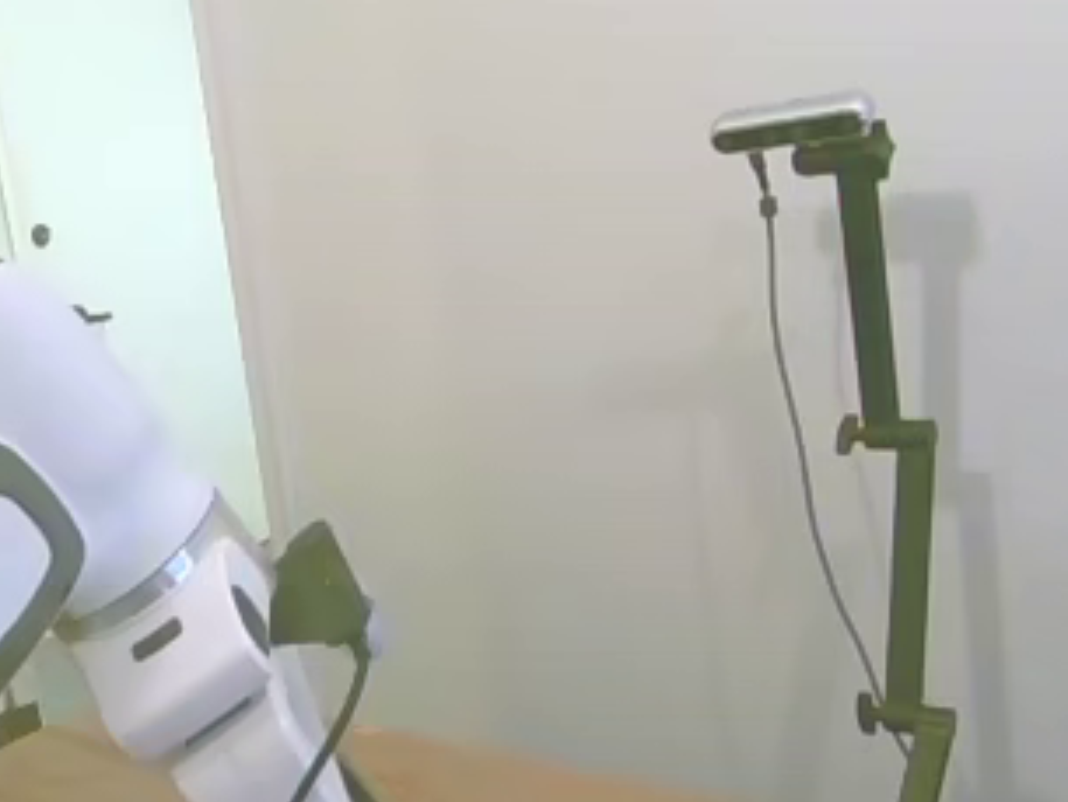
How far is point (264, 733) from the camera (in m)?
0.50
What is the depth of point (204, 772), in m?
0.50
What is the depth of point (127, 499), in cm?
51.5
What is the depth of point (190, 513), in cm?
52.9
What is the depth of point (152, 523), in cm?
51.9
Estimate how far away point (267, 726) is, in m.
0.50
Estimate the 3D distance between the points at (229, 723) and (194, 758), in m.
0.02
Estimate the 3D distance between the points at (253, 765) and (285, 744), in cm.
1.4
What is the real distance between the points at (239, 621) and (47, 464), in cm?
8.9
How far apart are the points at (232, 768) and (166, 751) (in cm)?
2.7
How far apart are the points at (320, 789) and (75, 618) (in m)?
0.12
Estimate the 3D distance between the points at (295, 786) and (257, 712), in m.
0.03
